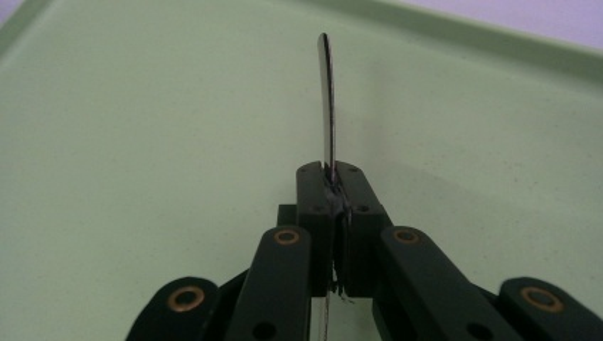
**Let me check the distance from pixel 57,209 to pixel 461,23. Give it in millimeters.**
~216 millimeters

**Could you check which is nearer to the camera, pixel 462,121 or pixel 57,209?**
pixel 462,121

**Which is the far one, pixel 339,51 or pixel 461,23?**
pixel 339,51

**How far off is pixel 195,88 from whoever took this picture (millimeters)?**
~166 millimeters

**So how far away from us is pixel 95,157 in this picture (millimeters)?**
~169 millimeters

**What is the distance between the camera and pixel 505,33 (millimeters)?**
~120 millimeters

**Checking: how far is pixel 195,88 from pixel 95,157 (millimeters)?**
~67 millimeters

